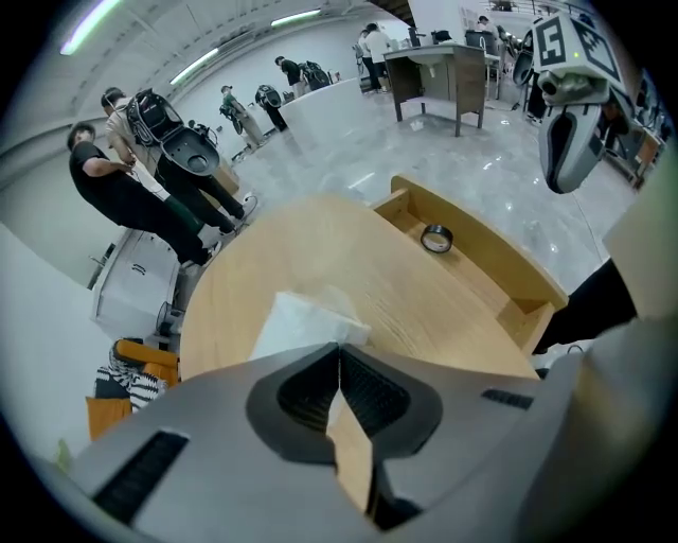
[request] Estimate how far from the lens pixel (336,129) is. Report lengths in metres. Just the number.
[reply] 1.5
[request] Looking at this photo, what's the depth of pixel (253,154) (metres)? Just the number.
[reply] 2.9
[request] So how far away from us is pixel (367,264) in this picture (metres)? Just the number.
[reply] 0.2
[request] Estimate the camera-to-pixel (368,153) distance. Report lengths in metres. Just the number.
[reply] 1.2
